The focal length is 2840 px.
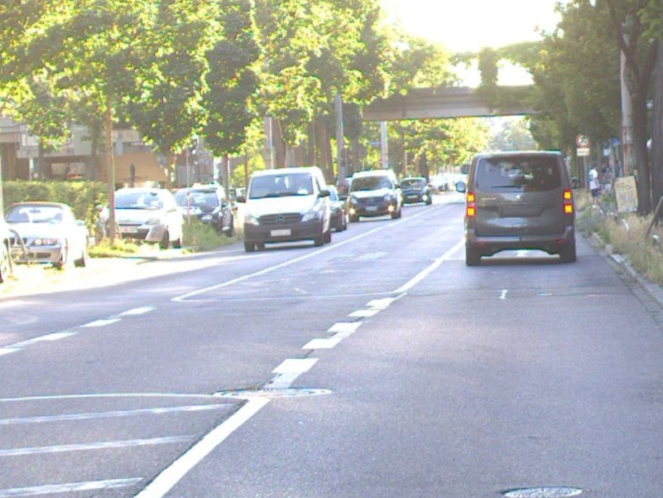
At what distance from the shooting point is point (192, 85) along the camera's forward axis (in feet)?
248

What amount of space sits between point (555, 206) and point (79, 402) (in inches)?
1108

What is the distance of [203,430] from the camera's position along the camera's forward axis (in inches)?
657

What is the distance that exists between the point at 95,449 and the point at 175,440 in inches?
25.1

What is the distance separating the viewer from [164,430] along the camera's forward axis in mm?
16720

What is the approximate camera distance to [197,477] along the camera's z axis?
14097 millimetres

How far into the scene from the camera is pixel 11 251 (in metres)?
47.4

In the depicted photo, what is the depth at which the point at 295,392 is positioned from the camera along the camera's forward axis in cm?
1945

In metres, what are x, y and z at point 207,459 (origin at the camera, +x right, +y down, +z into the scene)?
(-0.65, 1.10, 15.01)

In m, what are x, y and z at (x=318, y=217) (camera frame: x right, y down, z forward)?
(-0.30, -0.73, 67.09)

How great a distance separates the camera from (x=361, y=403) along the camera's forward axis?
18.4m

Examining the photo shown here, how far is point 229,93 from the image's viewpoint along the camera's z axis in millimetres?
75904

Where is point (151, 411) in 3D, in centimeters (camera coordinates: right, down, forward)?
(-113, 102, 1807)

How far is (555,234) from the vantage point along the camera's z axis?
4646 cm
